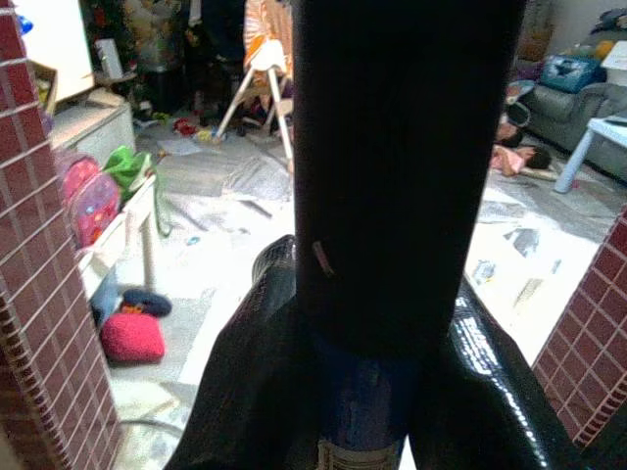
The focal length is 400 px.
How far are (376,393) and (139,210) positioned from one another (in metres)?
1.016

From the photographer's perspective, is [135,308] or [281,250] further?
[135,308]

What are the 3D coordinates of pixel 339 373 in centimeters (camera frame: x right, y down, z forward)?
(0.4, 2.2, 6.2)

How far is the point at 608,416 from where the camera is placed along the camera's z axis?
640 mm

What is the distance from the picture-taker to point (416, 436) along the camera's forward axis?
0.067 meters

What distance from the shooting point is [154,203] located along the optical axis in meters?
1.076

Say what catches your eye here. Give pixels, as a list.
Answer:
- black top grip (392, 175)

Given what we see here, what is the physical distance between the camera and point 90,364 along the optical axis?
26.70 inches

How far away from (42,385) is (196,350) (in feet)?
1.765

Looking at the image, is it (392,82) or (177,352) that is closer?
(392,82)

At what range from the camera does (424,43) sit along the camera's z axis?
1.97 inches

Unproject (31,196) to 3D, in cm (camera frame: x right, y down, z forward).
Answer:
(-33.9, -3.9, 48.2)

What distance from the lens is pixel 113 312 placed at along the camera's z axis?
1.109 m

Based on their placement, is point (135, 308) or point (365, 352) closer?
point (365, 352)

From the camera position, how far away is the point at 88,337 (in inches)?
26.10

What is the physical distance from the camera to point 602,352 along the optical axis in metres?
0.652

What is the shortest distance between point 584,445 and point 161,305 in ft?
3.321

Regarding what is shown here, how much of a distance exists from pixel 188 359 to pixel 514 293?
0.928 meters
